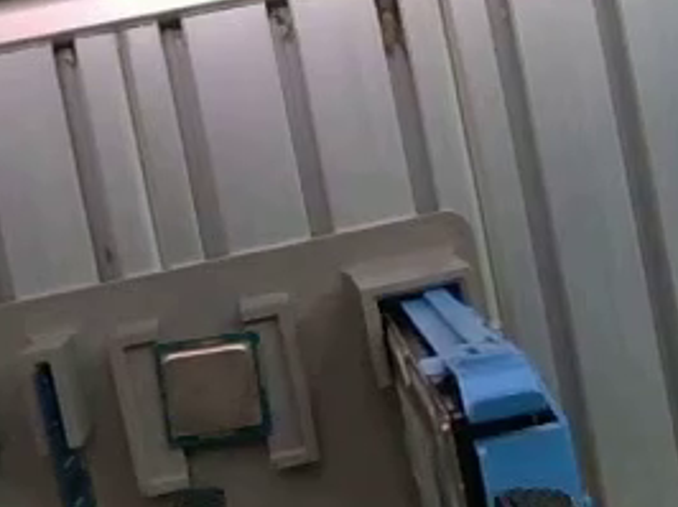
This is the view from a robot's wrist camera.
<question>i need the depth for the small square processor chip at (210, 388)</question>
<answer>Approx. 35.9 cm</answer>
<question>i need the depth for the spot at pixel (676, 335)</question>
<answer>Approx. 39.1 cm</answer>
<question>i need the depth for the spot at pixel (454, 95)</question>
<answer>Approx. 37.4 cm</answer>
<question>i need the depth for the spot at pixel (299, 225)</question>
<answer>Approx. 37.4 cm</answer>
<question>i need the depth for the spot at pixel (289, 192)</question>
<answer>Approx. 37.3 cm</answer>
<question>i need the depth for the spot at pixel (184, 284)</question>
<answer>Approx. 36.7 cm</answer>
